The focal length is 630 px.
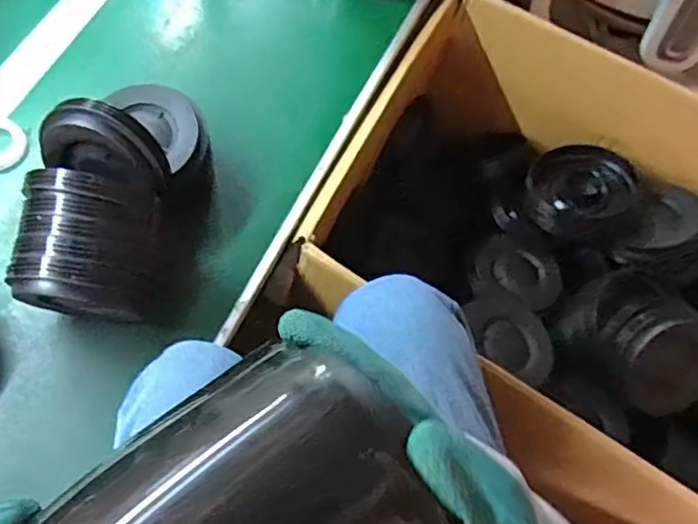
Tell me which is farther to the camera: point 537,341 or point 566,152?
point 566,152

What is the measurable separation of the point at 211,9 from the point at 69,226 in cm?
43.8

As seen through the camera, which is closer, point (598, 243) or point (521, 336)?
point (521, 336)

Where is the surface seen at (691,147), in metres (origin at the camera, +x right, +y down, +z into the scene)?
(0.399, -0.133, 0.843)

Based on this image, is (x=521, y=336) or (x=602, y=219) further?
(x=602, y=219)

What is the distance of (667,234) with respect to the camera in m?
0.83

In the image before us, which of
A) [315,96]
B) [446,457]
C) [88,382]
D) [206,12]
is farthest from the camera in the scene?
[206,12]

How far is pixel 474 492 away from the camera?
0.20 metres

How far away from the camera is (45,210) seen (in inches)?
19.55

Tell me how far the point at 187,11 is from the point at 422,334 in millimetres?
558

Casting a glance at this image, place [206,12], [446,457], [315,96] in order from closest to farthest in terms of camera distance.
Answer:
[446,457], [315,96], [206,12]

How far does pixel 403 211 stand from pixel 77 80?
0.45 meters

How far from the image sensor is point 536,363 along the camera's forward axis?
2.495 feet

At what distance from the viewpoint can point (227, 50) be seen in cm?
79.3

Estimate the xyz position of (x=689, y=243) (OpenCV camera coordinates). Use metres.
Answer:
(0.392, -0.018, 0.823)

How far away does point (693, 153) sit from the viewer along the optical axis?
851 millimetres

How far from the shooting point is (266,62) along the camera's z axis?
0.78 metres

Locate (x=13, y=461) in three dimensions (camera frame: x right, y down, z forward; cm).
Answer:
(-28.7, 17.0, 49.7)

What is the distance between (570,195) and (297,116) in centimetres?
36.1

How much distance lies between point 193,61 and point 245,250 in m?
0.29

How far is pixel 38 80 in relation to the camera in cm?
68.3

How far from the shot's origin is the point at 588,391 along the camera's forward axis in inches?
30.83

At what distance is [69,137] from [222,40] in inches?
13.13
